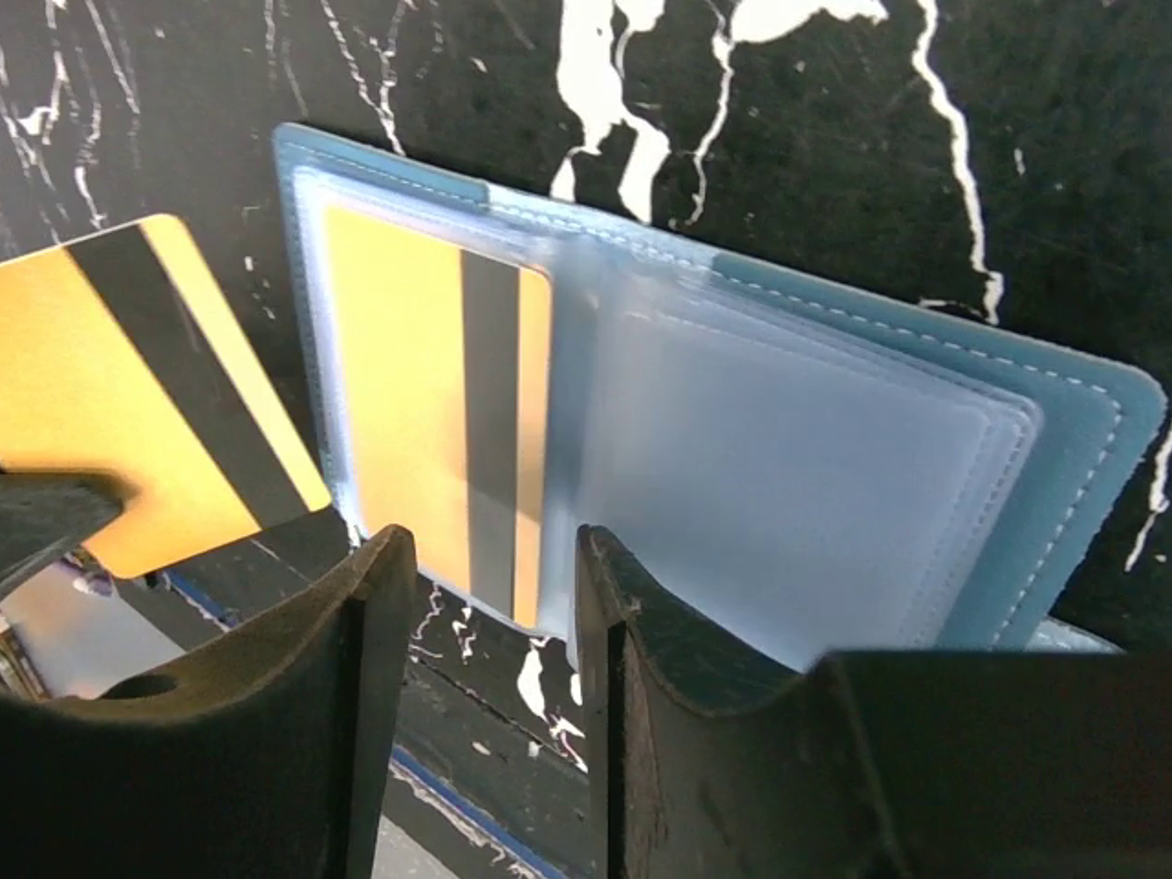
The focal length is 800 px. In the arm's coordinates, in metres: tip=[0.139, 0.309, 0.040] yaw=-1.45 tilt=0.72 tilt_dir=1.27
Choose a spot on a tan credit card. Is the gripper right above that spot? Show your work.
Tan credit card: at (74, 348)
Going straight down, the gripper lands at: (541, 499)
Offset right in the picture ≈ -0.067 m
Offset up in the picture ≈ 0.034 m
Picture right, in the arm's axes = (cos(yaw), sin(yaw)) = (cos(-1.45), sin(-1.45)) = (0.121, -0.993)
Picture up, in the arm's axes = (-sin(yaw), cos(yaw)) = (0.993, 0.121)
Move = offset right · picture right + offset up · picture up = -0.067 · (0.121, -0.993) + 0.034 · (0.993, 0.121) = (0.026, 0.071) m
New position = tip + move = (0.139, 0.309) + (0.026, 0.071) = (0.165, 0.380) m
Length of the move = √(0.026² + 0.071²) = 0.076 m
Lined up (within 0.02 m)? 0.076 ≥ 0.02, so no
